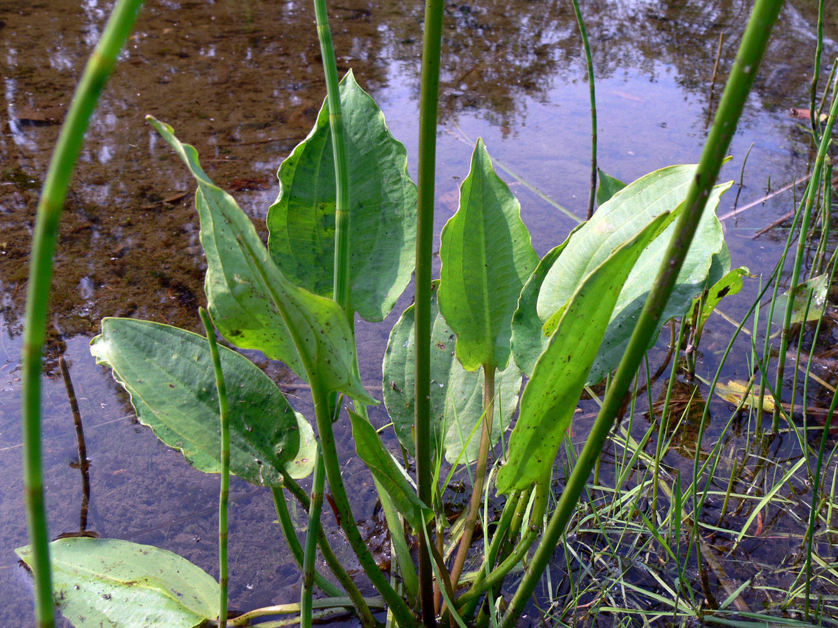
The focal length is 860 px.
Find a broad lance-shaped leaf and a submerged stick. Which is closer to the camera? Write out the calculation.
Broad lance-shaped leaf: at (266, 292), depth ≈ 37.6 cm
Submerged stick: at (80, 444), depth ≈ 57.8 cm
Depths: 37.6 < 57.8
Closer to the camera: broad lance-shaped leaf
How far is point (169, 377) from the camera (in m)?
0.442
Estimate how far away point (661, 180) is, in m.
0.450
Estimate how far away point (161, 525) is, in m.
0.549
